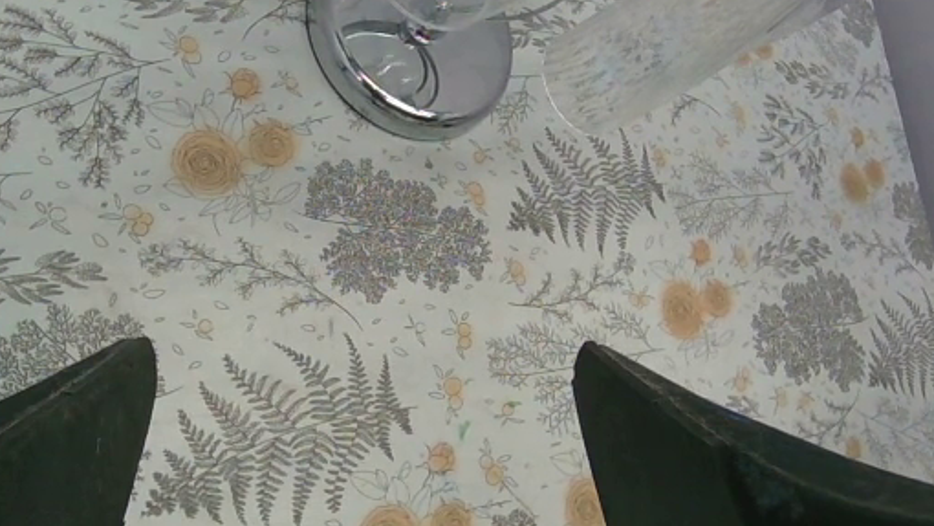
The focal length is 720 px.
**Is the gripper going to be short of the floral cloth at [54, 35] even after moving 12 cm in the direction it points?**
yes

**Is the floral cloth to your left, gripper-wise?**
yes

